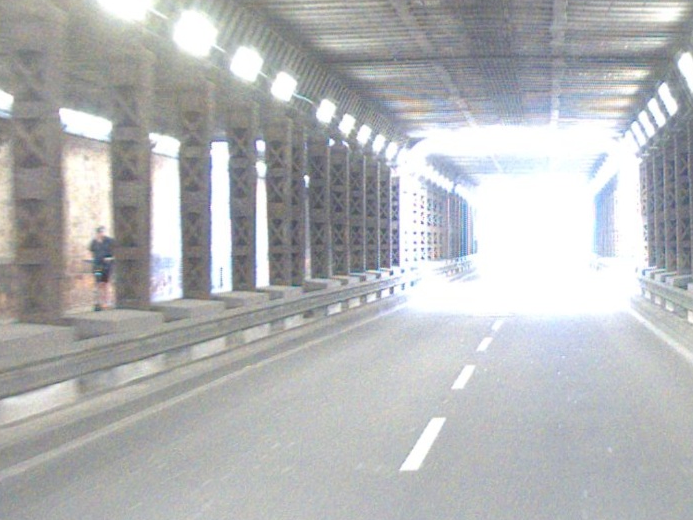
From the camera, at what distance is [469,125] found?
4708cm

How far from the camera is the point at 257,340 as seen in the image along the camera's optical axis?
24.0 meters

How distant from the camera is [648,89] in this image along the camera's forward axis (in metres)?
35.3

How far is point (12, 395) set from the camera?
13.1 meters

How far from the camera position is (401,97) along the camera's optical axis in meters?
37.3

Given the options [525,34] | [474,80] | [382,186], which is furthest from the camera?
[382,186]

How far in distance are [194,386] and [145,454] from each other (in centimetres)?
517

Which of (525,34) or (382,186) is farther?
(382,186)

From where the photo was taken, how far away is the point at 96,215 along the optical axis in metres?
40.4

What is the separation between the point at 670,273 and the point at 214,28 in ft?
53.1

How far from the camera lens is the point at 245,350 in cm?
2247

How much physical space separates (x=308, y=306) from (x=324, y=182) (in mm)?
6224

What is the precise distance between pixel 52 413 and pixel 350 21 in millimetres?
11694

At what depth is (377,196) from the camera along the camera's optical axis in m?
44.8

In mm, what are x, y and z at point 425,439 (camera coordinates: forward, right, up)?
(12583, 610, -1325)

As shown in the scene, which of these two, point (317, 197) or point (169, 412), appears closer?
point (169, 412)

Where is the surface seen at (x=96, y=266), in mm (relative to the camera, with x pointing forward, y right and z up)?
(39770, -5879, -148)

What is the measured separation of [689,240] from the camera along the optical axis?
33681mm

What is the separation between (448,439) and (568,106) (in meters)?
28.5

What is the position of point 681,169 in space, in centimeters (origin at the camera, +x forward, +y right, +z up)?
(3359, 705, 182)

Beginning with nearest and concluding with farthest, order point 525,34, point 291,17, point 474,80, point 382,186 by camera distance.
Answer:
point 291,17 < point 525,34 < point 474,80 < point 382,186

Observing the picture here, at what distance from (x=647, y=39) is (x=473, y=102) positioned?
12541 mm
